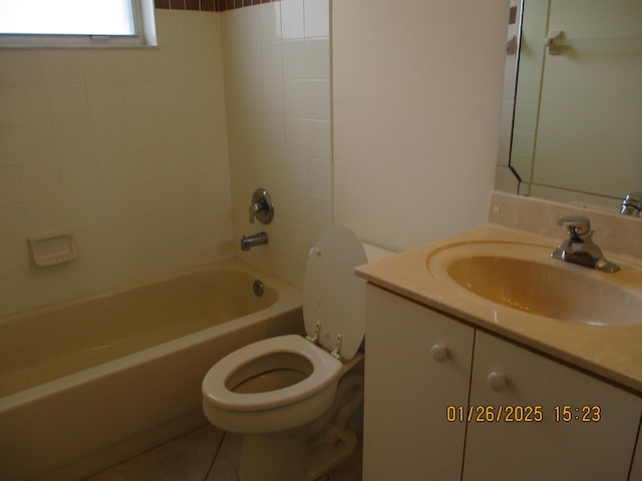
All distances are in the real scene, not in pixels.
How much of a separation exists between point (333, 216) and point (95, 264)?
1.14 meters

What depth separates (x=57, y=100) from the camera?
209 cm

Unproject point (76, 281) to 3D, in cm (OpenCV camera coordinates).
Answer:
(-111, 18, 230)

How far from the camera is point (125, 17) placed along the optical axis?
232 cm

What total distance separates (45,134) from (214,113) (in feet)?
2.56

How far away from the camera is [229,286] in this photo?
267 centimetres

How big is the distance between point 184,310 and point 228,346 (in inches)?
26.3

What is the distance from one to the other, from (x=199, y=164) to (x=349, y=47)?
107cm

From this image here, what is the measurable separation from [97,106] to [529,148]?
1759 mm

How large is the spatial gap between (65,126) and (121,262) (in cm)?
66

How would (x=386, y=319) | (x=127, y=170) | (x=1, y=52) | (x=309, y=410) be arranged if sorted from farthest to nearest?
(x=127, y=170) > (x=1, y=52) > (x=309, y=410) > (x=386, y=319)

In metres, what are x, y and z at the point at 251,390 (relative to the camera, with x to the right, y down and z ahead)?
(-0.25, 0.53, 1.78)

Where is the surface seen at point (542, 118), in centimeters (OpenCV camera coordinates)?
(59, -33, 136)

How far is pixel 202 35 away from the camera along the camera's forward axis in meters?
2.41

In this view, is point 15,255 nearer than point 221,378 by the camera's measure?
No

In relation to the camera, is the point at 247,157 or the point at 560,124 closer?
the point at 560,124

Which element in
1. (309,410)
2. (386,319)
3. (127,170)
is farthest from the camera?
(127,170)

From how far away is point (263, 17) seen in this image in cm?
216

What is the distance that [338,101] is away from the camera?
1.91 meters

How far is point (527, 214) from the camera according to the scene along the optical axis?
1.41 metres

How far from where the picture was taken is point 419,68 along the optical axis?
1587 millimetres

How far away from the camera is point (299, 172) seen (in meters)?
2.18

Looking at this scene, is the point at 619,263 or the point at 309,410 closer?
the point at 619,263
